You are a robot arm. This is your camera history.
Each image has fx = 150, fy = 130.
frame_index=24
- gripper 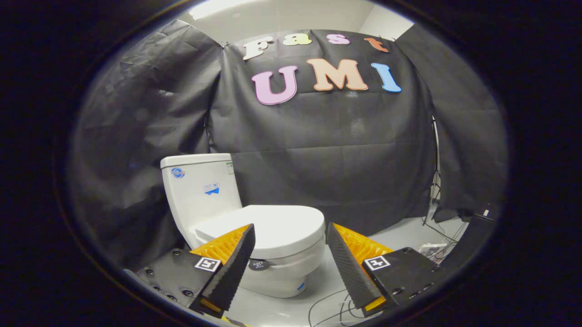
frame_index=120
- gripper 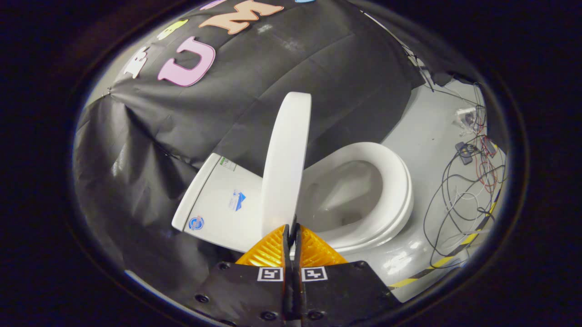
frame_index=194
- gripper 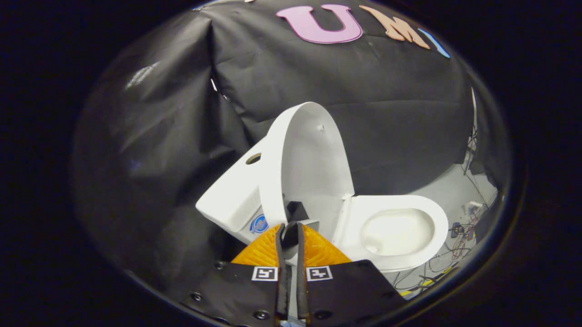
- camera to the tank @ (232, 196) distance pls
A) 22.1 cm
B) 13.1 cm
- A) 22.1 cm
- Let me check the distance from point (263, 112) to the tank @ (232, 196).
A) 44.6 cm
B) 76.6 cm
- A) 44.6 cm
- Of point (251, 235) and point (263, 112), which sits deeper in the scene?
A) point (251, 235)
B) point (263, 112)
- B) point (263, 112)
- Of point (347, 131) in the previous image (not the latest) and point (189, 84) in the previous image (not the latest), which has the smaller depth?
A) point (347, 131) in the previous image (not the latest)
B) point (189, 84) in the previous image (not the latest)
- B) point (189, 84) in the previous image (not the latest)
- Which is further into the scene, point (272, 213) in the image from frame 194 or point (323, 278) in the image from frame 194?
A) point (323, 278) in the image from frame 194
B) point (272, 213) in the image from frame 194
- B) point (272, 213) in the image from frame 194
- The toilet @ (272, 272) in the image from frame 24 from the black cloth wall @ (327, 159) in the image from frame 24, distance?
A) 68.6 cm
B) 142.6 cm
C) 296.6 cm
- A) 68.6 cm
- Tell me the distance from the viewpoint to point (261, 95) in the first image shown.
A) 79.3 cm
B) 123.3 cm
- A) 79.3 cm
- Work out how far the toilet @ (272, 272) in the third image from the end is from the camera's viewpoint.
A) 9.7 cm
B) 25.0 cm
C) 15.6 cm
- B) 25.0 cm
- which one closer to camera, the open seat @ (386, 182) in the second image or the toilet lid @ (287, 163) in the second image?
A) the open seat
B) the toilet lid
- B) the toilet lid
